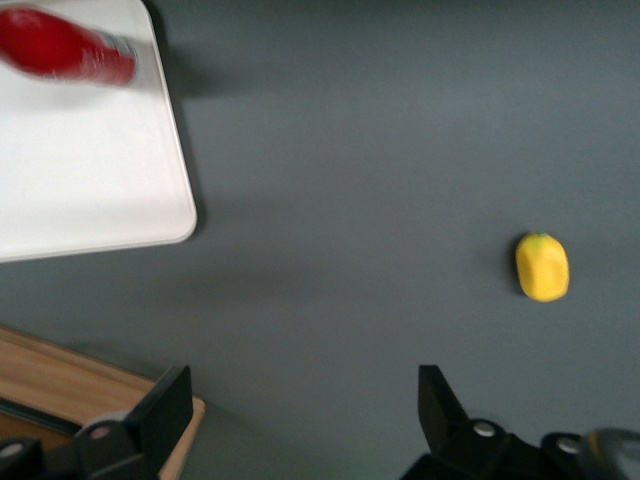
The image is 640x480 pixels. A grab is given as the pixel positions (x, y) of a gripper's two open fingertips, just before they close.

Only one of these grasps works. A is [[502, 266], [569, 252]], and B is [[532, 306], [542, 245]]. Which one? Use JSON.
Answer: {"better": "A", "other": "finger_hits_object"}

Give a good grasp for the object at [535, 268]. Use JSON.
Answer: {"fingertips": [[512, 293], [562, 233]]}

